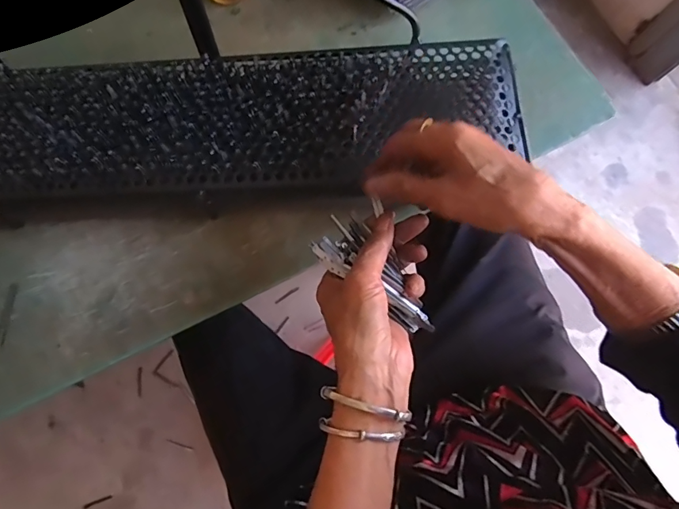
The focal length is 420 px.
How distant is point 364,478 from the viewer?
276mm

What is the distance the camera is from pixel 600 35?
1304 mm

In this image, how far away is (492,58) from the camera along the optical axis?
423 mm

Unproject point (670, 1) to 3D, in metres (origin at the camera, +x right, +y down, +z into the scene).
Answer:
(0.811, -0.628, 1.142)

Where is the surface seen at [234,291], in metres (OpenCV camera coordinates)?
(-0.110, 0.038, 0.430)

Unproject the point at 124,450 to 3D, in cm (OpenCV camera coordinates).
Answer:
(-49.0, 44.6, 92.2)

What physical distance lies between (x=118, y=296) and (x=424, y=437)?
0.33 metres

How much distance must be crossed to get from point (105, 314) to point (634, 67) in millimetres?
1507

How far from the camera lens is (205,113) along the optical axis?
14.89 inches

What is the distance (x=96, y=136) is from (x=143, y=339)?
0.659ft

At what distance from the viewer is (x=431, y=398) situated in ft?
1.84

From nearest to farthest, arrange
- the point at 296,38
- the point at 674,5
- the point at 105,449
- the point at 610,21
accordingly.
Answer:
the point at 296,38 → the point at 105,449 → the point at 674,5 → the point at 610,21

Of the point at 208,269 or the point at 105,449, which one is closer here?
the point at 208,269

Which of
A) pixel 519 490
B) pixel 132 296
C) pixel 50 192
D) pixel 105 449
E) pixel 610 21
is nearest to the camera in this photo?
pixel 519 490

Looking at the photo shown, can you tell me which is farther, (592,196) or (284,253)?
(592,196)

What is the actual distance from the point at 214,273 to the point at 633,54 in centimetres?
139.0

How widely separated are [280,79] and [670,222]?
1219 millimetres

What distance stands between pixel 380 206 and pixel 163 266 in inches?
9.42

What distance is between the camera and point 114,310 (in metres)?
0.42

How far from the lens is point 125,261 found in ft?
1.42

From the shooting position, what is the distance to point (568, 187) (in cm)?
125.3

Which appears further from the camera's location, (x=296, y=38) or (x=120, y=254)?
(x=296, y=38)

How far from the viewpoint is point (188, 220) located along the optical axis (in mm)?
442
